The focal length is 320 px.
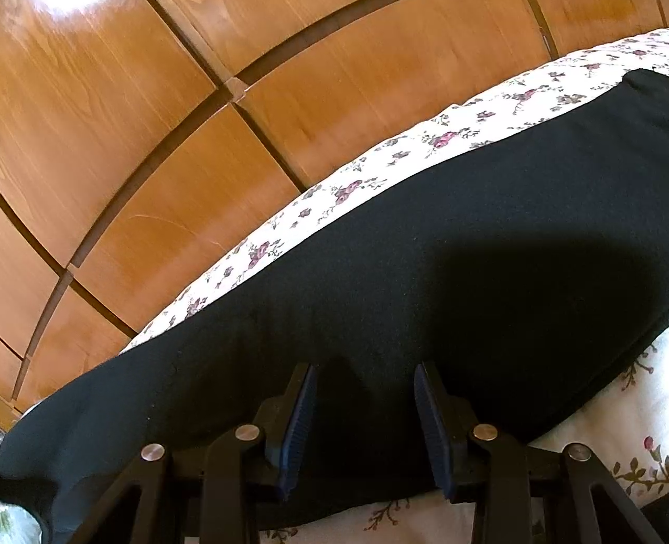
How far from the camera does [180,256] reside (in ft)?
1.335

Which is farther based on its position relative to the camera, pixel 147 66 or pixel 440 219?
pixel 147 66

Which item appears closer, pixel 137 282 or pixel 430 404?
pixel 430 404

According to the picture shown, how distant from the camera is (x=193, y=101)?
0.303m

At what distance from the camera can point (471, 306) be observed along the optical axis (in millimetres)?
122

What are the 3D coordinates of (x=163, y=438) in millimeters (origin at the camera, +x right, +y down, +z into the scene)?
(-117, 109, 173)

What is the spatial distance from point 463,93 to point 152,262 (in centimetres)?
46.6

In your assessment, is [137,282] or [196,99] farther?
[137,282]

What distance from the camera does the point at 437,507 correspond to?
82 mm

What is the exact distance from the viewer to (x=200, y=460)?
2.81 inches

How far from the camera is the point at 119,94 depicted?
10.87 inches

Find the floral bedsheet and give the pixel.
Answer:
[655, 392]

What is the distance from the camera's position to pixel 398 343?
131 mm

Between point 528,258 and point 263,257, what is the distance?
0.224m

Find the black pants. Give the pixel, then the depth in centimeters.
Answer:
(471, 245), 13.9 centimeters

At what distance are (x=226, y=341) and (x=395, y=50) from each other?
1.103 ft

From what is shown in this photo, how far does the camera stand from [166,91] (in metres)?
0.290

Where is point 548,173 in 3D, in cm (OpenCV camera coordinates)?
(11.3, -5.5, 13.9)

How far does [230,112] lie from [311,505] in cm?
36.1
